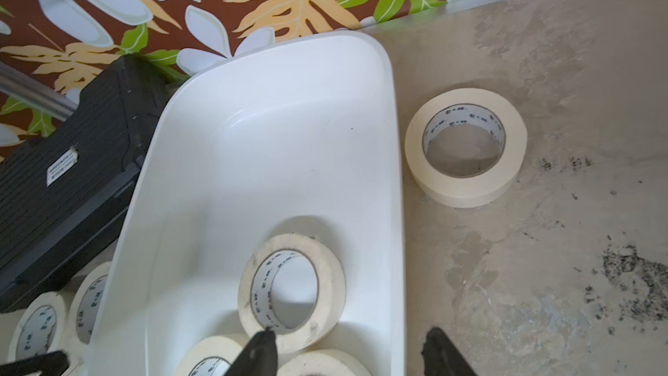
Query: What is the remaining forward travel for the fingers to reach the cream art tape roll near (x=477, y=107)?
Result: 250 millimetres
Query: How far must I translate sideways so my jaws align with the cream art tape roll near (x=477, y=107)?
Result: 137 millimetres right
